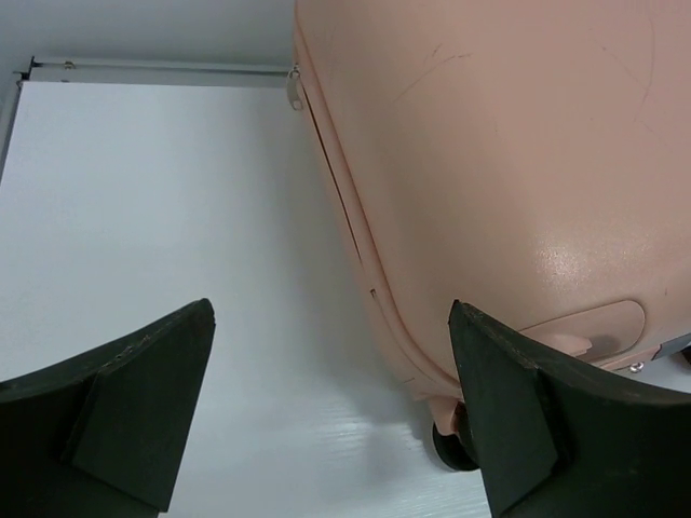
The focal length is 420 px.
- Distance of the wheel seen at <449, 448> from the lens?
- 0.358 m.
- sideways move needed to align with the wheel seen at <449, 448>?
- Right 0.092 m.
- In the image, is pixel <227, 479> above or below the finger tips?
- Below.
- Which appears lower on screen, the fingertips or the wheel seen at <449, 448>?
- The wheel seen at <449, 448>.
